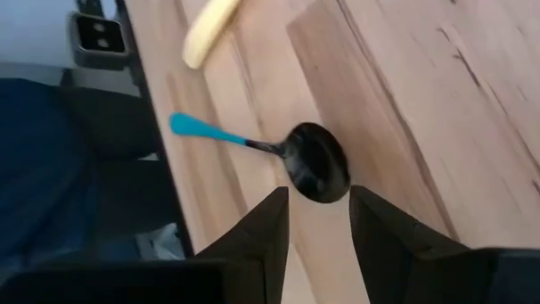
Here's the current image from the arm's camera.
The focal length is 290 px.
Operator: Tell me the along-axis distance from the gripper's tips to the blue handle near [187, 126].
Robot: Looks like 15.3 centimetres.
Operator: Tell me the along-axis distance from the gripper's tips to the blue-handled spoon near [309, 152].
Robot: Looks like 4.1 centimetres.
Operator: The blue-handled spoon near [309, 152] is the target. How far do I shift sideways and vertically to align?
Robot: Shift it 0.1 centimetres left and 0.2 centimetres up.
Operator: lateral offset of the blue handle near [187, 126] from the gripper fingers?
Robot: Estimate: 10.2 centimetres left.
